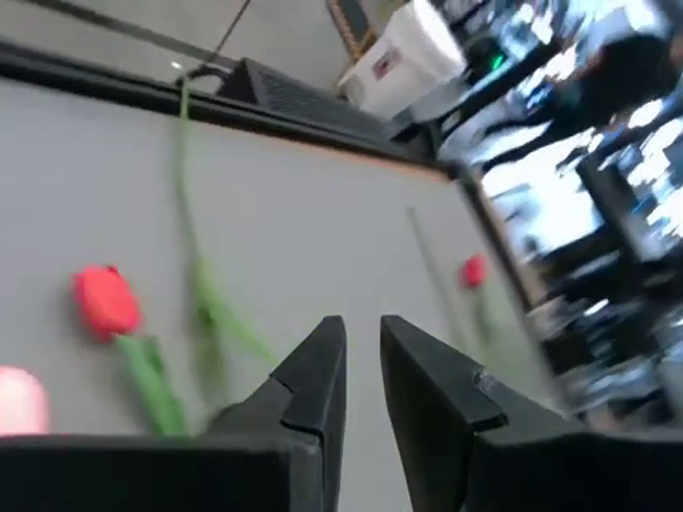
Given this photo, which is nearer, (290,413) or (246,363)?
(290,413)

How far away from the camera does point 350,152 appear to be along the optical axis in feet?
2.02

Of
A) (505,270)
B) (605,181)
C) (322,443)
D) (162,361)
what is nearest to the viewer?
(322,443)

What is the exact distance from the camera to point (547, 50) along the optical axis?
299.3 cm

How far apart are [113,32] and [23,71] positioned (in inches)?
59.61

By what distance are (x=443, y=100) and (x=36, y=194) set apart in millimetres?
3963

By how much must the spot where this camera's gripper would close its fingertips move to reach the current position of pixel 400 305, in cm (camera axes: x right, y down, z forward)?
(6.3, 3.6, 42.7)

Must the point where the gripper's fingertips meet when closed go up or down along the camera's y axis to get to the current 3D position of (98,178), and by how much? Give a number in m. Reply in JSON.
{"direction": "up", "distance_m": 0.075}

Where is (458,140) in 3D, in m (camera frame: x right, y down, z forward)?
(0.936, -0.932, 3.771)

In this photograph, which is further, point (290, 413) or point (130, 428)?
point (130, 428)

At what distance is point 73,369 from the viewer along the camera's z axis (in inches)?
9.96

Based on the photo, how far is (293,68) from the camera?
235.9 centimetres

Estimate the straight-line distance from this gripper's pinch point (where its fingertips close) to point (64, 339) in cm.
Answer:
22.2

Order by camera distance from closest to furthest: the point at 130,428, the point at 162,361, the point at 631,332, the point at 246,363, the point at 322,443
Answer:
the point at 322,443 < the point at 130,428 < the point at 162,361 < the point at 246,363 < the point at 631,332

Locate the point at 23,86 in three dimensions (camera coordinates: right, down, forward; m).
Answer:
(-0.220, -0.118, 0.306)

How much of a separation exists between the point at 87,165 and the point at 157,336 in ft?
0.43

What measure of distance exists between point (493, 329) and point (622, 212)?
2.675 ft

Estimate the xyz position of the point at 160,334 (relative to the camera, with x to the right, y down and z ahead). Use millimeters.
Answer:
(-122, 53, 302)

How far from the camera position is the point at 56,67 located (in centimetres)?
32.1

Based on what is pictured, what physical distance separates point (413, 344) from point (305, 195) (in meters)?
0.42

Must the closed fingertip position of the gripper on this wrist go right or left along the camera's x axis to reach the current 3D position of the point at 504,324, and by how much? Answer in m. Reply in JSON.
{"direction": "right", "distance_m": 0.245}

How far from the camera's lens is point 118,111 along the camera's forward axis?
35.8cm

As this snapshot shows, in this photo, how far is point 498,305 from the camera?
73.6cm

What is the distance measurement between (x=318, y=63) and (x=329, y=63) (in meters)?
0.13

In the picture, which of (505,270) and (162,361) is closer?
(162,361)

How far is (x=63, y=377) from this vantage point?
0.25m

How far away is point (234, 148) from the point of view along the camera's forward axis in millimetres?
443
